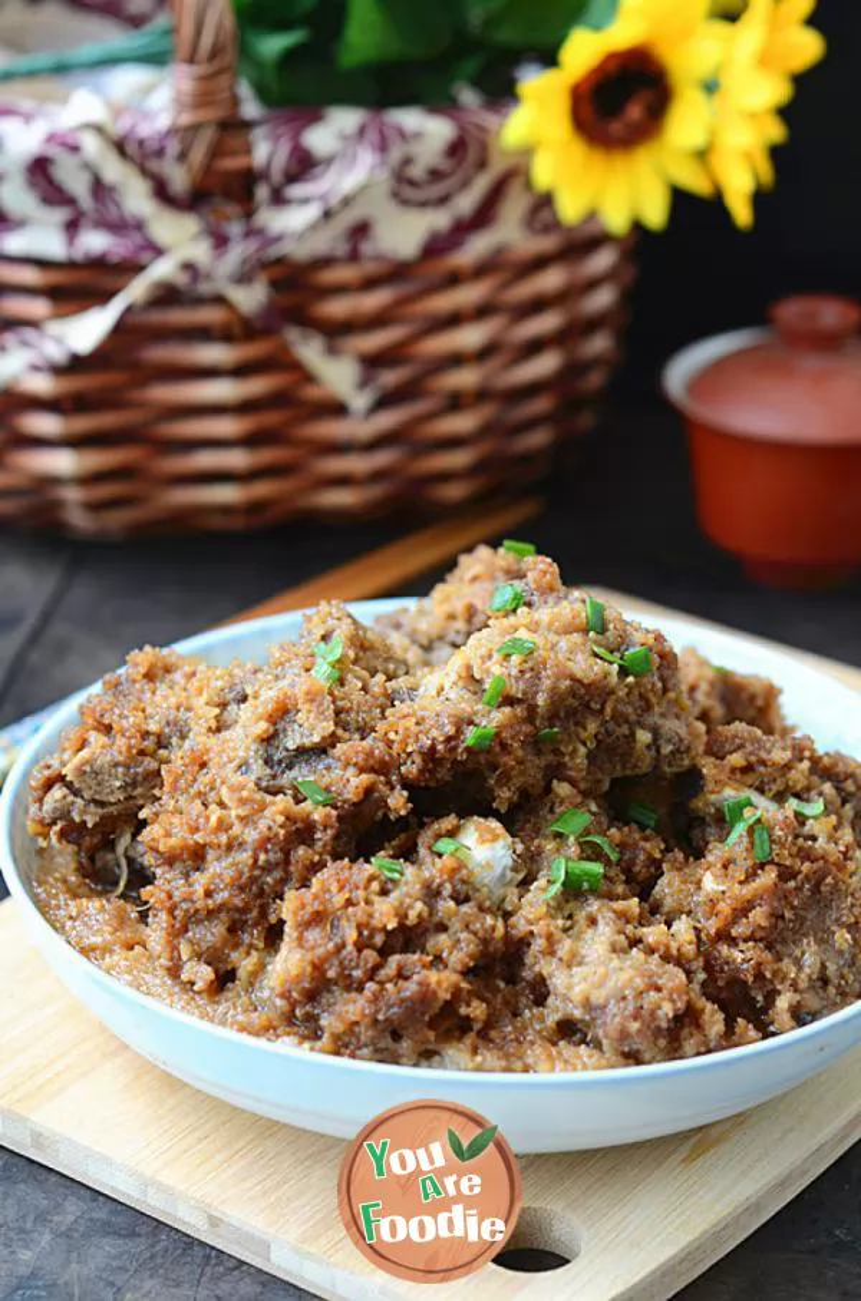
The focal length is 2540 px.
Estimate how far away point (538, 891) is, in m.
0.615
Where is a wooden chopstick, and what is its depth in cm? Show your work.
Position in the image: (398, 560)
Opposite edges: (220, 626), (541, 502)
Size in the image = sqrt((541 - 220)^2 + (626 - 502)^2) = 344 px
Real size ≈ 12.4 cm
Depth = focal length * real size / size in the image = 2540 * 12.4 / 344 = 91.6 cm
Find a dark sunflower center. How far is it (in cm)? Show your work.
Position in the image: (622, 99)
Opposite edges: (586, 138), (657, 62)
Size in the image = sqrt((657 - 586)^2 + (138 - 62)^2) = 104 px
Real size ≈ 3.4 cm
Depth = focal length * real size / size in the image = 2540 * 3.4 / 104 = 83.0 cm
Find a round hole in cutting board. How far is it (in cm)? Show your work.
Position in the image: (540, 1242)
Opposite edges: (494, 1264), (576, 1227)
Size in the image = sqrt((576 - 494)^2 + (1264 - 1227)^2) = 90 px
Real size ≈ 2.2 cm
Depth = focal length * real size / size in the image = 2540 * 2.2 / 90 = 62.1 cm
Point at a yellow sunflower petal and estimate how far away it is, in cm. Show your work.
Position in the image: (579, 185)
Opposite edges: (566, 224), (589, 152)
Size in the image = sqrt((589 - 566)^2 + (224 - 152)^2) = 76 px
Real size ≈ 2.5 cm
Depth = focal length * real size / size in the image = 2540 * 2.5 / 76 = 83.6 cm
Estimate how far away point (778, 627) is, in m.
0.890
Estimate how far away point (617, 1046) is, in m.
0.592
